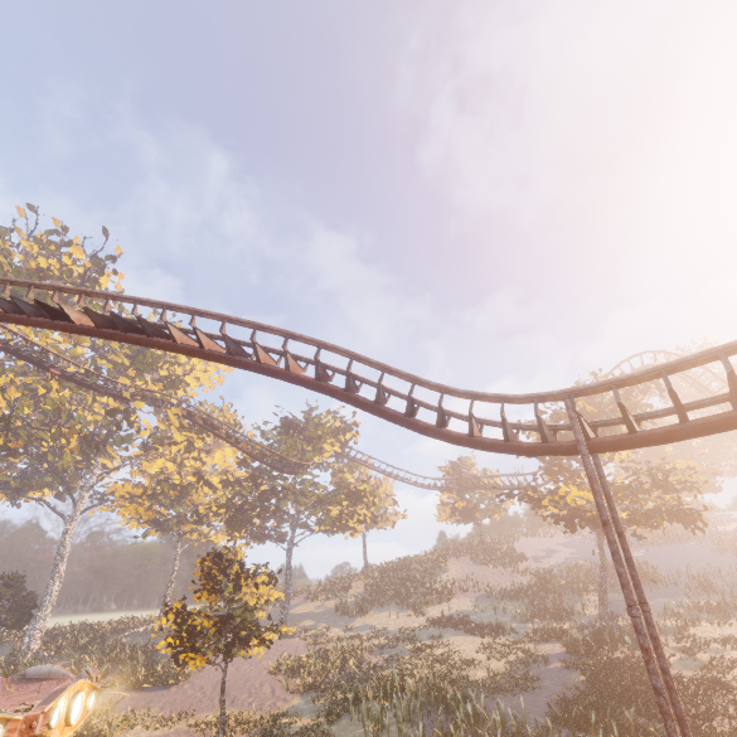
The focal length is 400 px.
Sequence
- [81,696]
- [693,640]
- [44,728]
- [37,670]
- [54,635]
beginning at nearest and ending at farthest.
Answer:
[44,728] → [81,696] → [37,670] → [693,640] → [54,635]

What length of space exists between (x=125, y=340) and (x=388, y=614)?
3336 cm

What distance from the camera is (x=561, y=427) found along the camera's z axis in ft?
33.6

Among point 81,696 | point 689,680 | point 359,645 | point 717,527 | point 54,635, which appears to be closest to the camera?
point 81,696

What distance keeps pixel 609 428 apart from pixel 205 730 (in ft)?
89.5

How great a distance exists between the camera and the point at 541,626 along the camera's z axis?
26834mm

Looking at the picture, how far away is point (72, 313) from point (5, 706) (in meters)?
9.99

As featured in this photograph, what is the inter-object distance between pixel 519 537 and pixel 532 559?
538 inches

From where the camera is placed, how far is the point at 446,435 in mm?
10310

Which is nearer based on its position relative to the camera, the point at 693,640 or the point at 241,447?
the point at 693,640

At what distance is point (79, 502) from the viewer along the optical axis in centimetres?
3790

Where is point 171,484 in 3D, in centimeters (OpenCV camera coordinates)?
(-1965, 1177, 4016)

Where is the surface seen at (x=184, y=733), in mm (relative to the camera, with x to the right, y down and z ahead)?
(-8263, 16494, 17621)

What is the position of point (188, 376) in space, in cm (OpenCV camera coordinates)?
(-2064, 107, 4648)

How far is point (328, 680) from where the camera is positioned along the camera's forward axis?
21.8 m

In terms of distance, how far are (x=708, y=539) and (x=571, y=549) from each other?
47.1 ft

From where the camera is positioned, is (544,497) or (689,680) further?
(544,497)

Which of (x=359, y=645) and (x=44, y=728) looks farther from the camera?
(x=359, y=645)

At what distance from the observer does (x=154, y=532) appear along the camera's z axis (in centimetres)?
4574

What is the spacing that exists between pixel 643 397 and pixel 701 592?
16042 millimetres

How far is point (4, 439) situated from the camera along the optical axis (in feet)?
109

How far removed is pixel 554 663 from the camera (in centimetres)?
2086

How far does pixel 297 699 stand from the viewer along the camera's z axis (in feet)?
64.8
